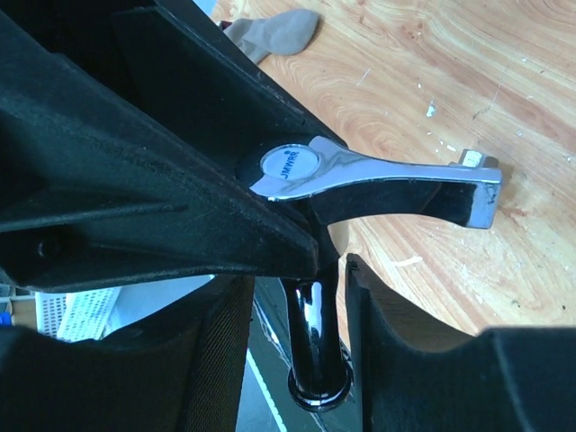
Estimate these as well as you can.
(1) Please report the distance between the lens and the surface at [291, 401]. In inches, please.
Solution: 17.1 in
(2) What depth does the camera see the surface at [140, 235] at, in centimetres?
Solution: 9.9 cm
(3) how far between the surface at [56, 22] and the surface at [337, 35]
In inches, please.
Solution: 15.3 in
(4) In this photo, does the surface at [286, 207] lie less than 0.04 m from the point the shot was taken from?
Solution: no
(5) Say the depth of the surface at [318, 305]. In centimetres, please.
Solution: 11.0 cm
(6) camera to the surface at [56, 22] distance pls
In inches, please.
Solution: 3.6 in
